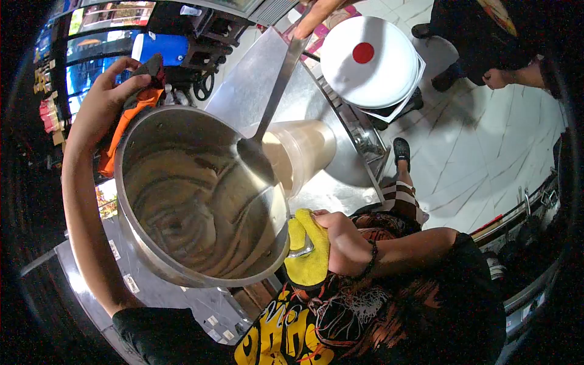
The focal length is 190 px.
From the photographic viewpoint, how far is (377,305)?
6.63 inches

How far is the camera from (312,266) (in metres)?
0.228

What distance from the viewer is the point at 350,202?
0.513 m

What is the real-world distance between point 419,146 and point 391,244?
1055 mm

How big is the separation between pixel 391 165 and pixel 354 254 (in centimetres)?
108.1

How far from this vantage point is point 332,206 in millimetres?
549

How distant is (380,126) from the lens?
106.1 centimetres

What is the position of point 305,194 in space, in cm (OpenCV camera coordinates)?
(5.3, 6.2, 60.1)

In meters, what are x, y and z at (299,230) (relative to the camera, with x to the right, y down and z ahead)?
(0.016, 0.079, 0.260)

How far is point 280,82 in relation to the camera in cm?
20.9

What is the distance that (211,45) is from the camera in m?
1.497

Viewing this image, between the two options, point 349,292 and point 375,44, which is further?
point 375,44

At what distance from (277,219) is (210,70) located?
2064 millimetres

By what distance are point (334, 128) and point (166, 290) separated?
4.030 feet

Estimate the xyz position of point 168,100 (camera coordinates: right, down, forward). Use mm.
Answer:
(-1403, -868, 1711)

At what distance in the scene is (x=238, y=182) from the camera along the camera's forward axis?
38.3 cm

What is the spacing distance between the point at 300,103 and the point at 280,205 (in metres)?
0.315

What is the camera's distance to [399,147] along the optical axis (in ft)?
3.362

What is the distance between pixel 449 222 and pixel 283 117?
1303mm
